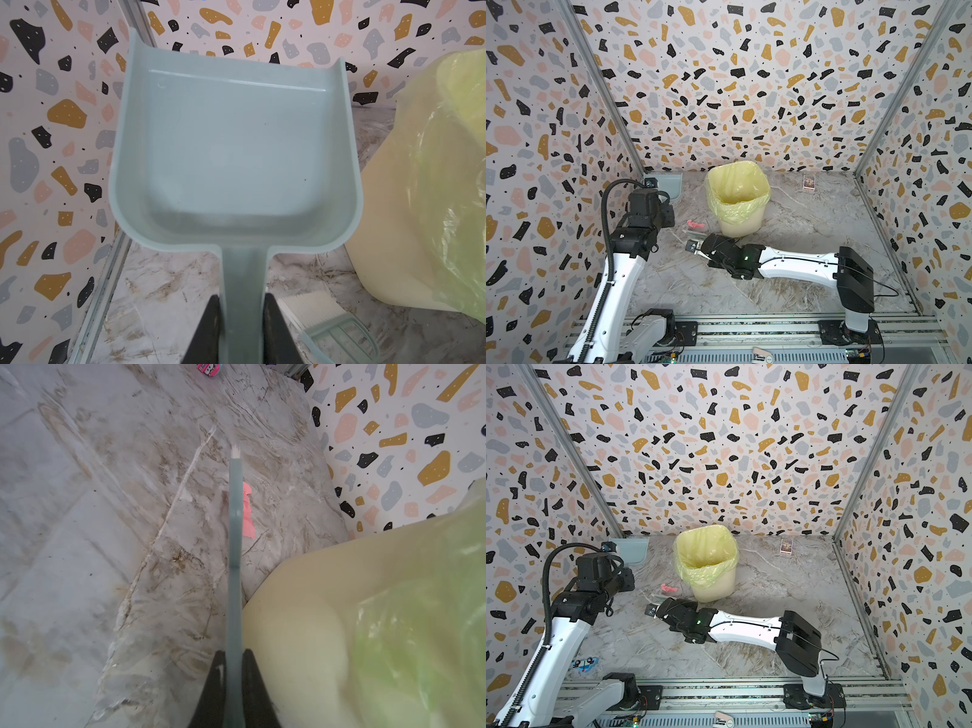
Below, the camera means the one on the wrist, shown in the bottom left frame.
distance camera to the point at (153, 638) (meters)	0.21
the point at (153, 638) distance from the point at (441, 451) (meters)	0.59
the point at (441, 451) range from camera (meters)	0.42
farther from lens, the point at (130, 479) or the point at (292, 491)	point at (292, 491)
distance camera to the point at (222, 681) (meters)	0.07
the point at (130, 479) → the point at (56, 644) length (meters)	0.16
